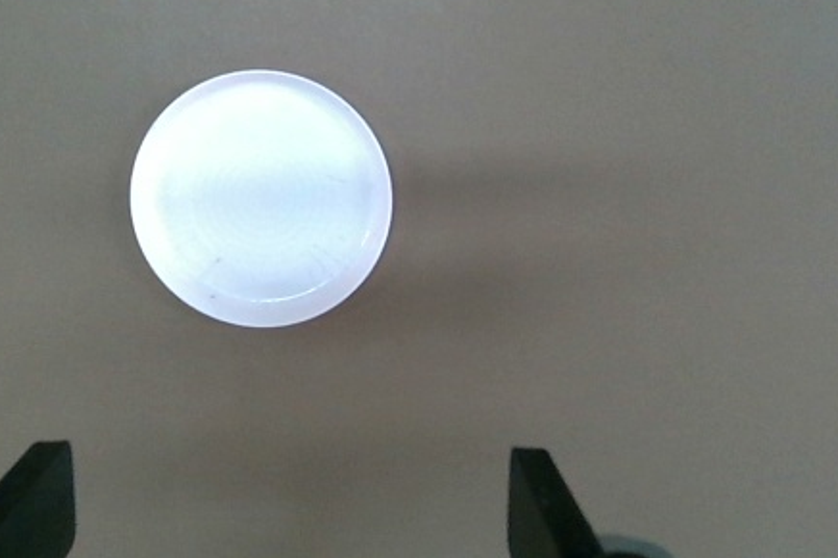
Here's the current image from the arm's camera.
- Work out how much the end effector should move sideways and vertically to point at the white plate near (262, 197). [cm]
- Left 4.7 centimetres / up 1.3 centimetres.
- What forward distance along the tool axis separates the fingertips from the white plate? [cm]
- 37.9 centimetres.
